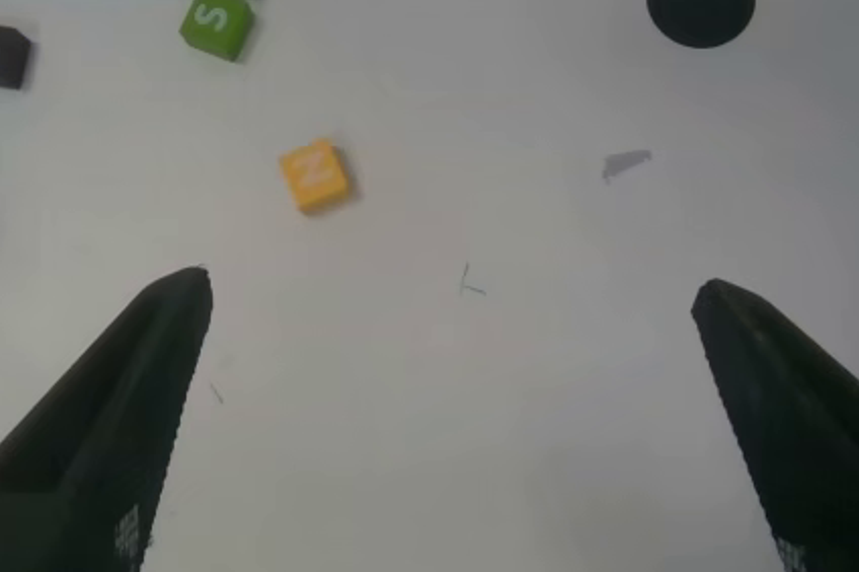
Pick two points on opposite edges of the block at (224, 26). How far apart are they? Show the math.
Real size: about 3.3 cm
Edge pixels: (190, 11), (247, 36)
Size in the image = sqrt((247 - 190)^2 + (36 - 11)^2) = 62 px
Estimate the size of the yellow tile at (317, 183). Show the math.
Real size: about 3.3 cm
Edge pixels: (303, 149), (328, 206)
Size in the image = sqrt((328 - 303)^2 + (206 - 149)^2) = 62 px
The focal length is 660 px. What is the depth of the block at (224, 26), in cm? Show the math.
Depth = focal length * real size / size in the image = 660 * 3.3 / 62 = 35.1 cm
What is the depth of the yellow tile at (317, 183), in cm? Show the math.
Depth = focal length * real size / size in the image = 660 * 3.3 / 62 = 35.1 cm
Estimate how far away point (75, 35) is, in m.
0.373
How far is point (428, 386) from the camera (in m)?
0.346
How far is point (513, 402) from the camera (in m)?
0.344
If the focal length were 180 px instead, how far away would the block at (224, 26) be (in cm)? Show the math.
Depth = focal length * real size / size in the image = 180 * 3.3 / 62 = 9.6 cm
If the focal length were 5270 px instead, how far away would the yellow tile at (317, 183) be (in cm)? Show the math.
Depth = focal length * real size / size in the image = 5270 * 3.3 / 62 = 280.5 cm
